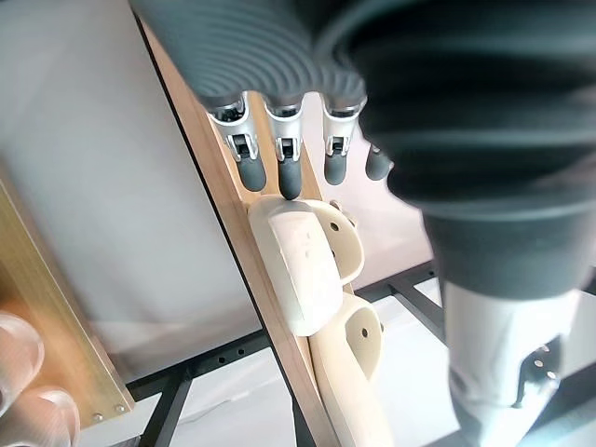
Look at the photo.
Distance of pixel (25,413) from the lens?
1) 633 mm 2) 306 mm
2)

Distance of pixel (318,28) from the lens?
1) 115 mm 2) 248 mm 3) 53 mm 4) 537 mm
3)

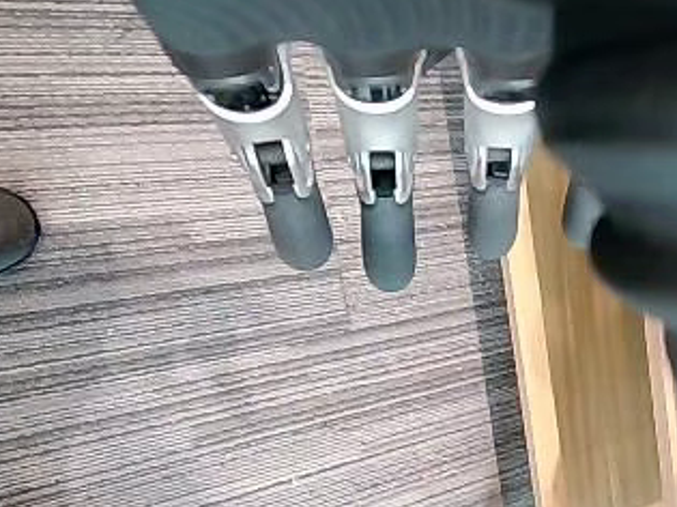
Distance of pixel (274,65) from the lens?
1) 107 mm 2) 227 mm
1)

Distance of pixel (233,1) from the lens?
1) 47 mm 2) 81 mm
2)

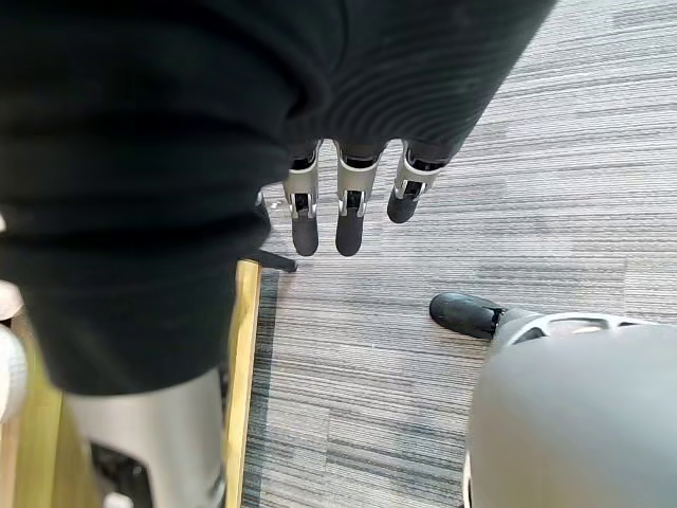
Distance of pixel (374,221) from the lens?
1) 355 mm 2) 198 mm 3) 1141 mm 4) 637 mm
4)

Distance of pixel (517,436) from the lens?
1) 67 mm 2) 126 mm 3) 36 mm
2)

